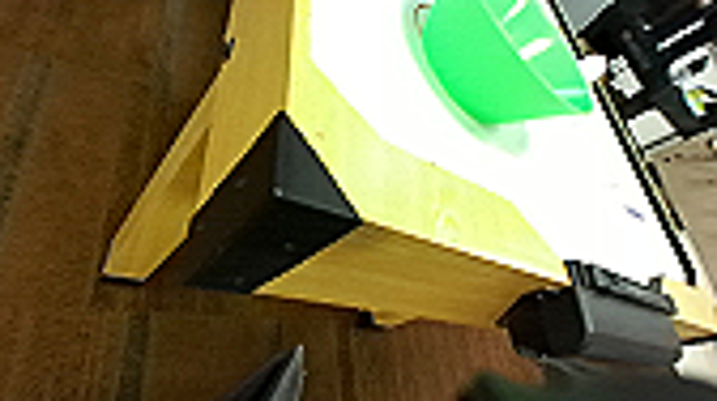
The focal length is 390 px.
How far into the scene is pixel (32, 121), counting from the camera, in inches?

33.6

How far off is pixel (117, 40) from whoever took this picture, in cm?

106.8

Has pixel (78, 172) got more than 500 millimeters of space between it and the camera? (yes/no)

Yes

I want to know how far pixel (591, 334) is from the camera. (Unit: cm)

29.7

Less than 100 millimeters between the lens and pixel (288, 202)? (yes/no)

No

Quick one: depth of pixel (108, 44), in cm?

104.7

